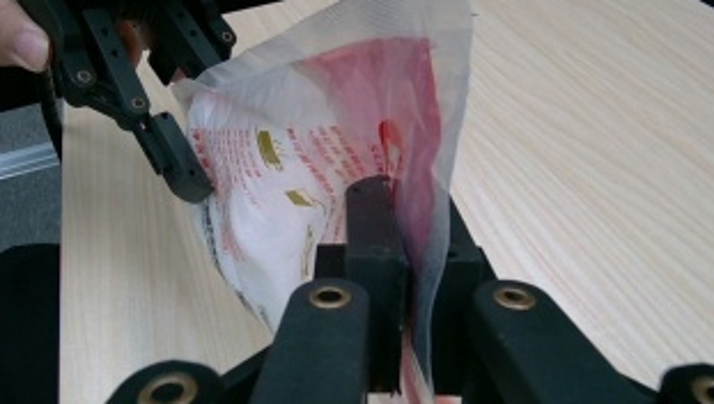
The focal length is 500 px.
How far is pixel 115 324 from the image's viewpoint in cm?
27.7

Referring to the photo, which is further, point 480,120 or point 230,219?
point 480,120

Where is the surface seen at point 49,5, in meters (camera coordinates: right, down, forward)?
(-0.121, -0.078, 0.192)

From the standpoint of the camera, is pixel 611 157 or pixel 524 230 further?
pixel 611 157

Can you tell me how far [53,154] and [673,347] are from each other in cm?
134.4

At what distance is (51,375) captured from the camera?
344mm

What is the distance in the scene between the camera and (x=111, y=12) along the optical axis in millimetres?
216

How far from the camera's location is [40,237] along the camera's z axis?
1.088m

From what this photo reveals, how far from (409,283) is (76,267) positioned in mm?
284

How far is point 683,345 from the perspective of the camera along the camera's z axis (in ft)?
0.850

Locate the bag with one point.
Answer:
(324, 164)

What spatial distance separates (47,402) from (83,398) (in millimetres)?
118

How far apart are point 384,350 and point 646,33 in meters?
0.485

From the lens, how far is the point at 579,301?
27.7 cm

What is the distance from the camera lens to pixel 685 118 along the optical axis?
1.225ft

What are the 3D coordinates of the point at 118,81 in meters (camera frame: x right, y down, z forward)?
(-0.098, -0.050, 0.202)

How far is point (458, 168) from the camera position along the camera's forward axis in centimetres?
34.7

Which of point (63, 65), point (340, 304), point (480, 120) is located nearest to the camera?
point (340, 304)
